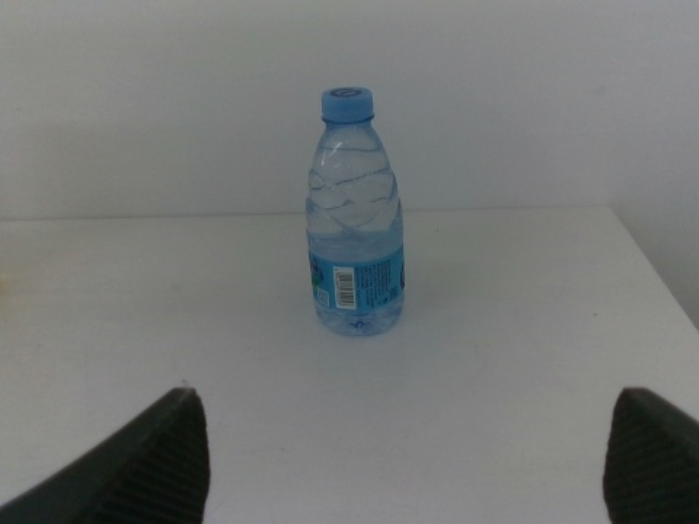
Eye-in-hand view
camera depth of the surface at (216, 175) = 65.5cm
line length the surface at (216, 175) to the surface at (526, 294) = 32.6cm
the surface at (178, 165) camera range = 65.2cm
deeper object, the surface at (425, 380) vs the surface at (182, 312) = the surface at (182, 312)
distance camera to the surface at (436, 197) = 65.8cm
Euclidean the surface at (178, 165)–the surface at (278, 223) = 11.3cm
